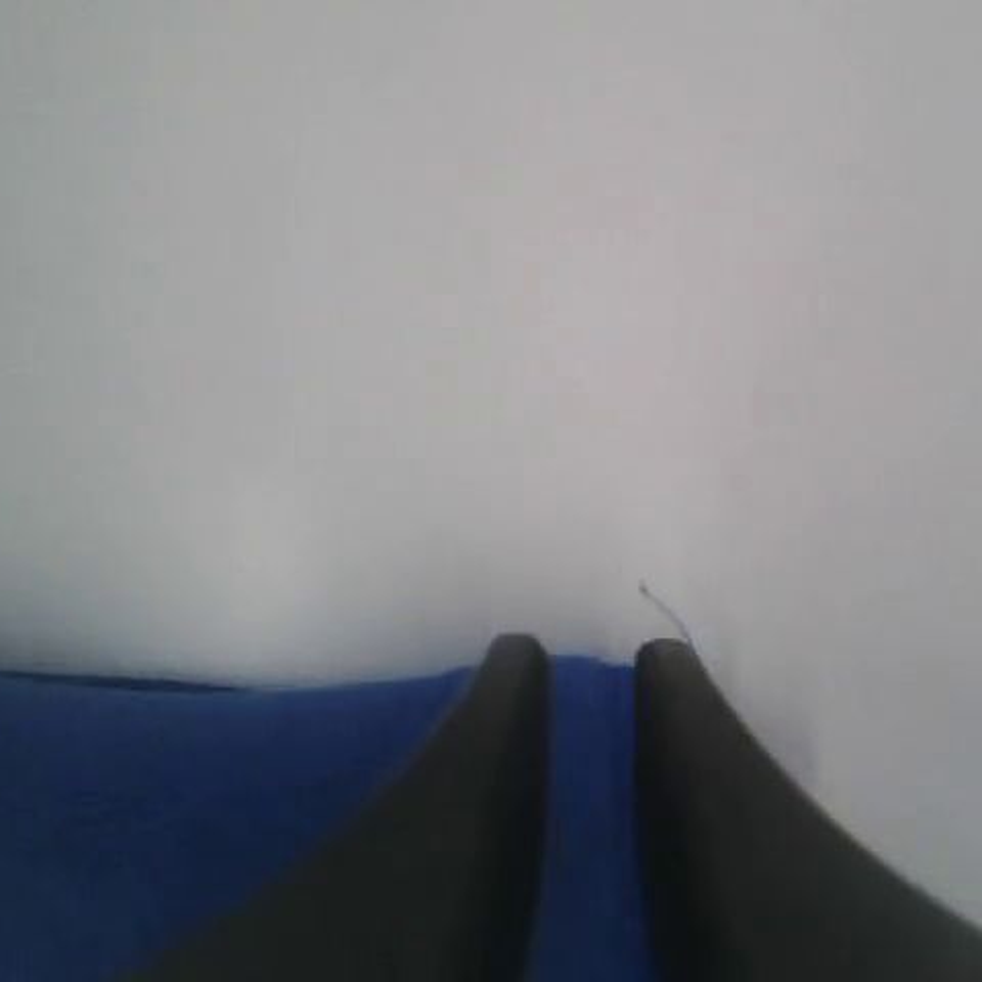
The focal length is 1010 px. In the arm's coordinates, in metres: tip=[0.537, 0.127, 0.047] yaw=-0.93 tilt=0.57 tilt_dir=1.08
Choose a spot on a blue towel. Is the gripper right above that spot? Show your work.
Blue towel: at (109, 817)
Going straight down, the gripper lands at: (646, 689)
Gap right in the picture ≈ -0.083 m
Gap up in the picture ≈ -0.021 m
Picture right, in the arm's axes = (cos(yaw), sin(yaw)) = (cos(-0.93), sin(-0.93)) = (0.598, -0.802)
Picture up, in the arm's axes = (-sin(yaw), cos(yaw)) = (0.802, 0.598)
Move = gap right * picture right + gap up * picture up = -0.083 * (0.598, -0.802) + (-0.021) * (0.802, 0.598) = (-0.066, 0.054) m
Target = tip + move = (0.537, 0.127) + (-0.066, 0.054) = (0.471, 0.181) m
Length of the move = sqrt((-0.066)^2 + 0.054^2) = 0.085 m
Lined up (within 0.02 m)? 0.085 >= 0.02, so no
